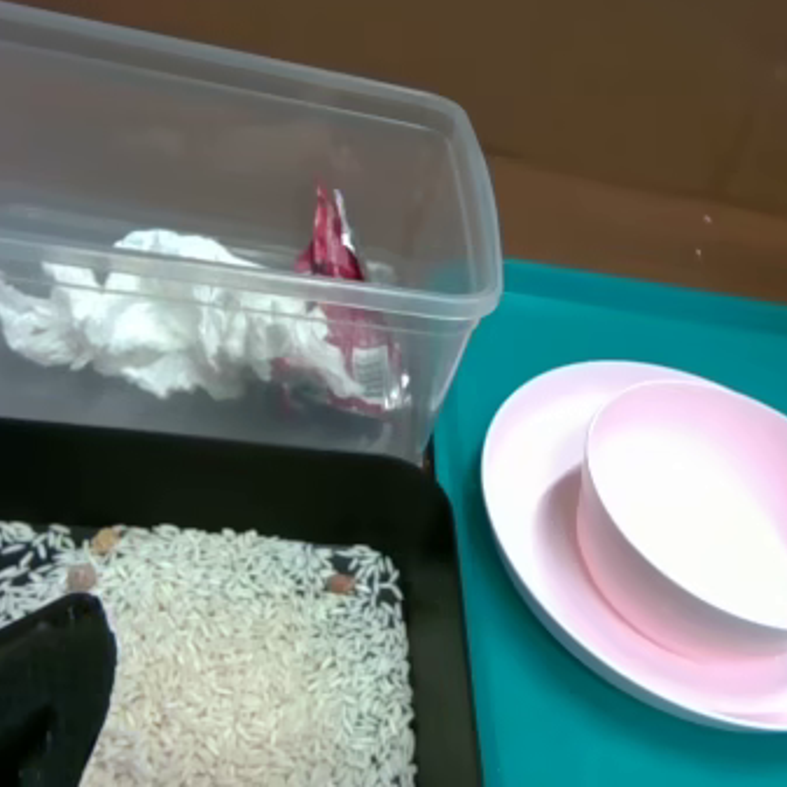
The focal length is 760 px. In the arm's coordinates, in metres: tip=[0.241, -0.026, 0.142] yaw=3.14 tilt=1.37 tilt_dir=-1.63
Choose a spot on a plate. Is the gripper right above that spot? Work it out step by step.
Plate: at (760, 692)
Going straight down, the gripper lands: below the picture
Offset right in the picture ≈ 0.145 m
Offset up in the picture ≈ 0.089 m
Picture right, in the arm's axes = (cos(yaw), sin(yaw)) = (cos(3.14), sin(3.14)) = (-1.000, 0.002)
Picture up, in the arm's axes = (-sin(yaw), cos(yaw)) = (-0.002, -1.000)
Move = offset right · picture right + offset up · picture up = 0.145 · (-1.000, 0.002) + 0.089 · (-0.002, -1.000) = (-0.145, -0.089) m
Target = tip + move = (0.241, -0.026) + (-0.145, -0.089) = (0.096, -0.115) m
Length of the move = √((-0.145)² + (-0.089)²) = 0.170 m
Lined up (within 0.02 m)? 0.170 ≥ 0.02, so no
